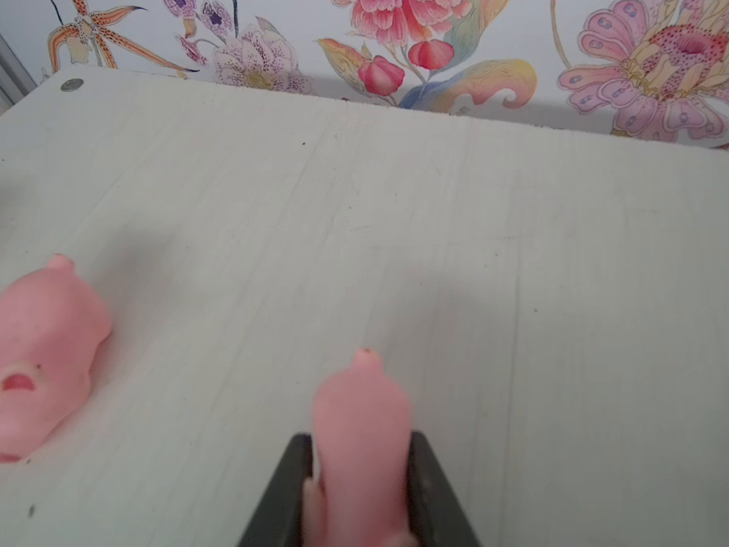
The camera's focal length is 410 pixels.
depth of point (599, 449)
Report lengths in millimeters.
109
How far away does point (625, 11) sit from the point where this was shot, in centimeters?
27.5
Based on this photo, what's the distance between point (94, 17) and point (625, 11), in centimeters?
49.5
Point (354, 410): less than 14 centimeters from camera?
yes
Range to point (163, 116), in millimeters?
194
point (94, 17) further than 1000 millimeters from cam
no
